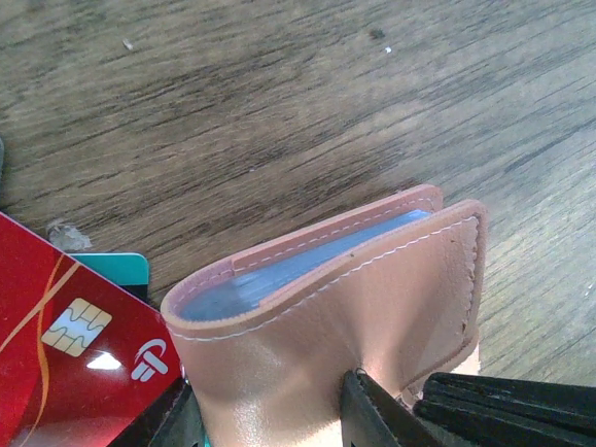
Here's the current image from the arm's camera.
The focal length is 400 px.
**Give me the in-plane correction for aiming the gripper at the red VIP card at (53, 357). Write numbers in words.**
Left by four centimetres; up by two centimetres.

